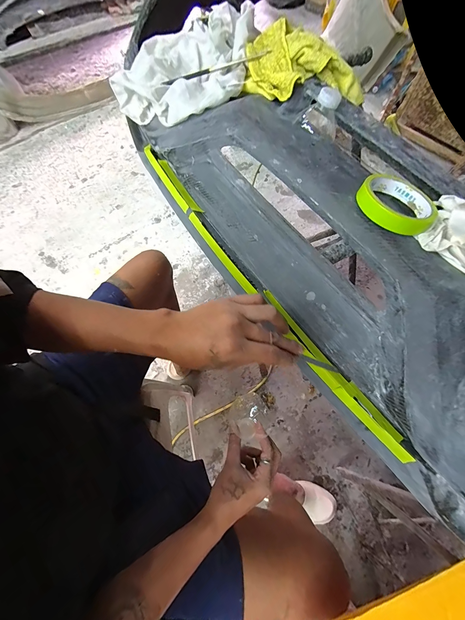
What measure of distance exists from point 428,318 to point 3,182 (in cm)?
244.7

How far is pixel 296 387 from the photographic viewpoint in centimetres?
102.4

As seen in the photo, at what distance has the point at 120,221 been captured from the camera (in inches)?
56.50

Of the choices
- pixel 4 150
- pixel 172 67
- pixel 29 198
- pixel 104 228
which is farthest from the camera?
pixel 4 150

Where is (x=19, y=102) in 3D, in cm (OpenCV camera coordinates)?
(-153.4, -149.2, 182.5)

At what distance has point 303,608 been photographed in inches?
13.92

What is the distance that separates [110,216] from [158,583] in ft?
5.162

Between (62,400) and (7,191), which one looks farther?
(7,191)

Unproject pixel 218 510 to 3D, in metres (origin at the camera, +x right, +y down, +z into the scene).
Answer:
(-0.019, 0.278, 0.352)

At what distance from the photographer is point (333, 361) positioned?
1.161 ft

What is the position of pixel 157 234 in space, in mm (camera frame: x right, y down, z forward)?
(-411, -411, 1381)

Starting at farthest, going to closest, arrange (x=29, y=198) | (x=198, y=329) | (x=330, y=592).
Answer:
(x=29, y=198)
(x=330, y=592)
(x=198, y=329)

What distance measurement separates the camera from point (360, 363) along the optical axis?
13.25 inches

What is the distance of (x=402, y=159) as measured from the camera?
0.346m

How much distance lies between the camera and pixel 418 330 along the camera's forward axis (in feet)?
0.925

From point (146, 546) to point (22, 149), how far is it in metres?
2.593

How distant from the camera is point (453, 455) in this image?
0.284 m

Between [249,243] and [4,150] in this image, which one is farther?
[4,150]

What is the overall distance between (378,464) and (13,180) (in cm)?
260.1

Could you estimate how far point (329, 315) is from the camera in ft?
1.139

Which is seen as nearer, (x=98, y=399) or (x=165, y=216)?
(x=98, y=399)

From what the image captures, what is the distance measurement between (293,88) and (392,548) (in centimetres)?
125.8

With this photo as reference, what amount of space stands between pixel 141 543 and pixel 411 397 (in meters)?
0.413
